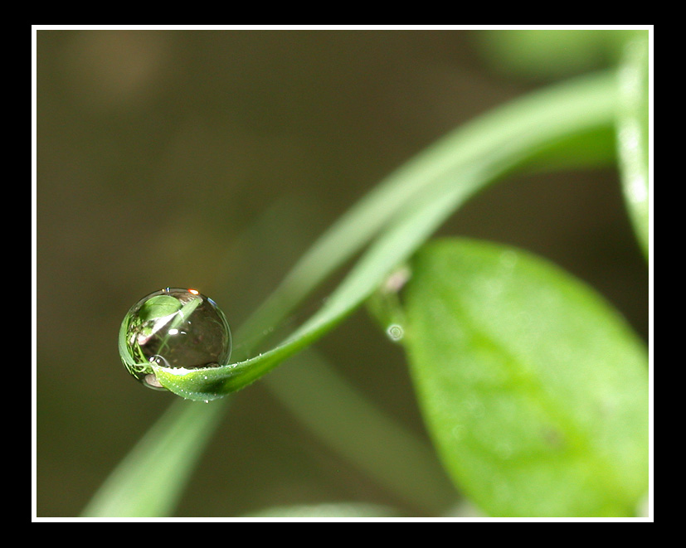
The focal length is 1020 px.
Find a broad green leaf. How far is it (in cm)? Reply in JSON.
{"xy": [527, 384], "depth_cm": 3.8}
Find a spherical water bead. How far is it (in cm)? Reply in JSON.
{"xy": [173, 334], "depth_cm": 3.3}
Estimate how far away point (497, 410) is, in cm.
3.7
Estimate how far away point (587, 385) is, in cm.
3.8
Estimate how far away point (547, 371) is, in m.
0.04
